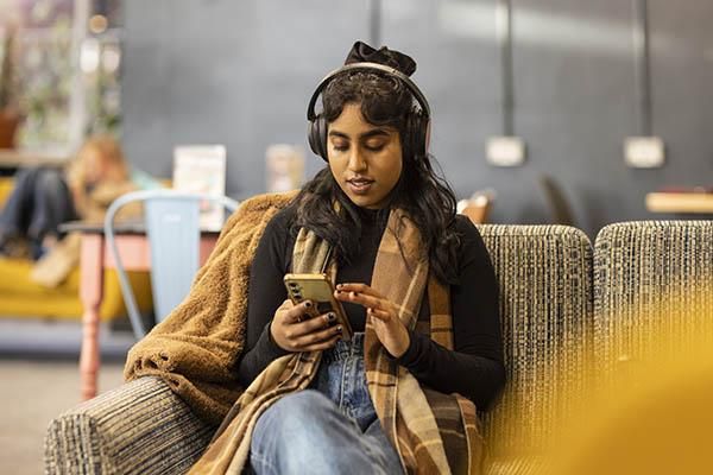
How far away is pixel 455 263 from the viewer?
1.63 m

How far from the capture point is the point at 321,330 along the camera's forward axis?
1.49 meters

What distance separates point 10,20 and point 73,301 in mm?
2978

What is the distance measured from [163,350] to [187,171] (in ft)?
9.48

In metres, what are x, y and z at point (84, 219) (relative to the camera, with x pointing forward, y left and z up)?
(5.46, 1.46, 0.10)

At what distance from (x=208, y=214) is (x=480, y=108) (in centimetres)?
176

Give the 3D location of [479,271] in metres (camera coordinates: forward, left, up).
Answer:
(1.63, -0.20, -0.05)

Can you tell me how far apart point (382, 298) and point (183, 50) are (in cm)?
430

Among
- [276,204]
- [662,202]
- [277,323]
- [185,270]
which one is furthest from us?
[662,202]

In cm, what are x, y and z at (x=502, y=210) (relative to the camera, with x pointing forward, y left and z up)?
(506, -72, 13)

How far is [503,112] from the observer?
16.6 ft

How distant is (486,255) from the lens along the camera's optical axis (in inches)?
65.7

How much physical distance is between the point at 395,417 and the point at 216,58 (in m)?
4.22

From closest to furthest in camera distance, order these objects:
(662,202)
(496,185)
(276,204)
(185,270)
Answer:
(276,204) < (185,270) < (662,202) < (496,185)

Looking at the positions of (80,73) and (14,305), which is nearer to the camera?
(14,305)

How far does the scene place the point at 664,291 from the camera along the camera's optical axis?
166cm

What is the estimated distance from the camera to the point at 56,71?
733cm

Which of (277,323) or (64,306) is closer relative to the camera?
(277,323)

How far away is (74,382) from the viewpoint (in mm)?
4453

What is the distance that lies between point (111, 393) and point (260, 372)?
250mm

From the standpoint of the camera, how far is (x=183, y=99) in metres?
5.47

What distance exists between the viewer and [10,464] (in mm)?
3029

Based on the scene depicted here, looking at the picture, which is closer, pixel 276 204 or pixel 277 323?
pixel 277 323
